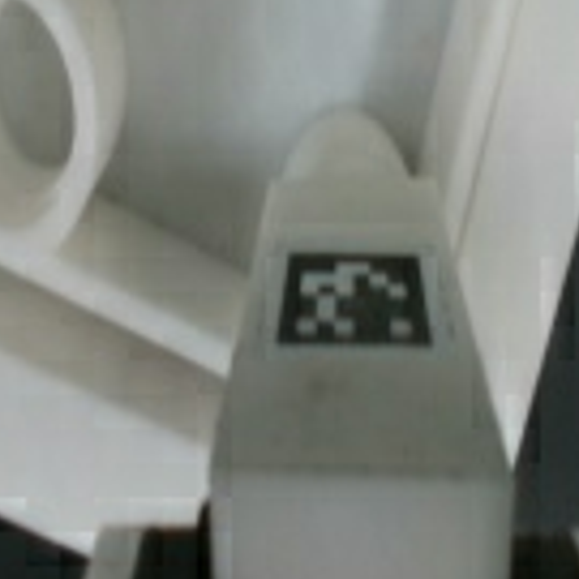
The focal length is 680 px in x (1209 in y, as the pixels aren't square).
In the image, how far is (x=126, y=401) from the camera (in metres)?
0.14

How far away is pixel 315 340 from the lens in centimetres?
8.4

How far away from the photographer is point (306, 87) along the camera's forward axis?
0.15 metres

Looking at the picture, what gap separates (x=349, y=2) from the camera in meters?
0.15

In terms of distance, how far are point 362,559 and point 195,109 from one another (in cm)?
9.7

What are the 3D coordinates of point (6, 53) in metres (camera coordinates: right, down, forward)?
(-0.063, -0.029, 0.151)

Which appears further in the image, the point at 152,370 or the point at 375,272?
the point at 152,370

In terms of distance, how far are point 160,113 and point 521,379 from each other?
85 mm

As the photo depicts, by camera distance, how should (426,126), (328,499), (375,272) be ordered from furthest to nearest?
(426,126) → (375,272) → (328,499)

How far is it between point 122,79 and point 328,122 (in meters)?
0.05

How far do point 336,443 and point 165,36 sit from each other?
9.5cm

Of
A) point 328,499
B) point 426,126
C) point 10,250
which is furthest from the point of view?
point 426,126

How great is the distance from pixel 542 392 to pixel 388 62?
6.3 centimetres

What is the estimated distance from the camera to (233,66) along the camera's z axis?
152 millimetres

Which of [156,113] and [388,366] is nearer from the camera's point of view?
[388,366]

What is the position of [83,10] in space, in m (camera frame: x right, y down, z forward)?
(-0.040, -0.031, 0.133)

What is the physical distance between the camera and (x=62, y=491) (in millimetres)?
144

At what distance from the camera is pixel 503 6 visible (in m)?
0.12

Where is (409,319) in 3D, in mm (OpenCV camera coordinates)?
(15, 2, 86)

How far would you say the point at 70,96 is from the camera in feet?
0.50

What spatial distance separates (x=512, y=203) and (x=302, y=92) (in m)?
0.05

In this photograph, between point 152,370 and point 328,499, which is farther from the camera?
point 152,370

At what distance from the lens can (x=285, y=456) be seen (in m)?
0.07
